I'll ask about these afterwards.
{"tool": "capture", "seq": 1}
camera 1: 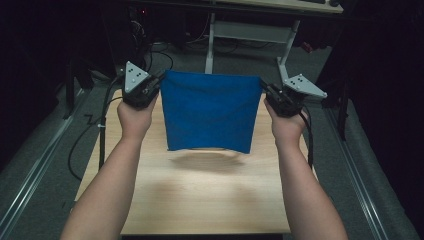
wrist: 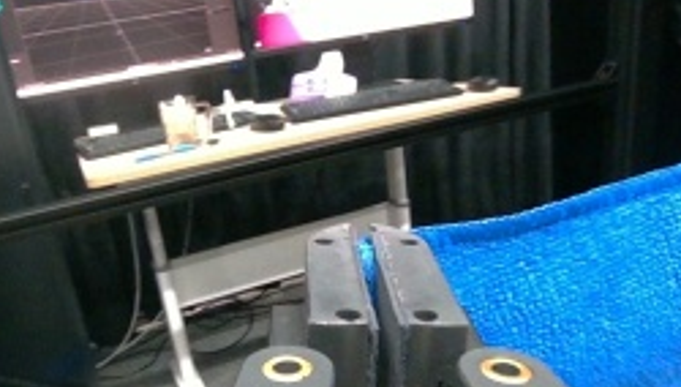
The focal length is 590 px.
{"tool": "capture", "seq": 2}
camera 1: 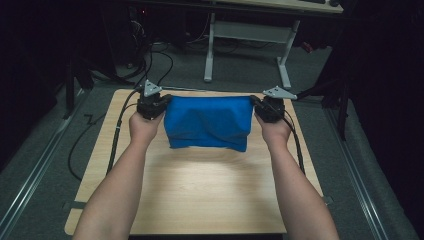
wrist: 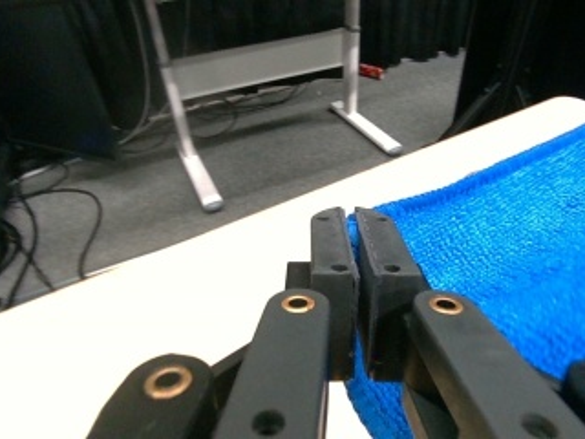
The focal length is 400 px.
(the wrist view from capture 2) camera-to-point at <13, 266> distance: 123 cm
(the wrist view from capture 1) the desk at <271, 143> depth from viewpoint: 119 cm
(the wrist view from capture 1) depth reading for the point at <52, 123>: 171 cm
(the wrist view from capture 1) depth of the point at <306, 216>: 216 cm
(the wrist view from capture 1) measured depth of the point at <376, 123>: 128 cm
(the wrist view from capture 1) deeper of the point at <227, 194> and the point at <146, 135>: the point at <227, 194>
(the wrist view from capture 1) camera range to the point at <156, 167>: 109 cm
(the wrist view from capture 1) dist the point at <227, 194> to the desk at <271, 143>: 86 cm
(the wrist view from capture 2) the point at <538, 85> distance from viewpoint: 119 cm
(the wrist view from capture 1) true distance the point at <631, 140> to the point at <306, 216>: 111 cm
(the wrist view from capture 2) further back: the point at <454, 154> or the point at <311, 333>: the point at <454, 154>
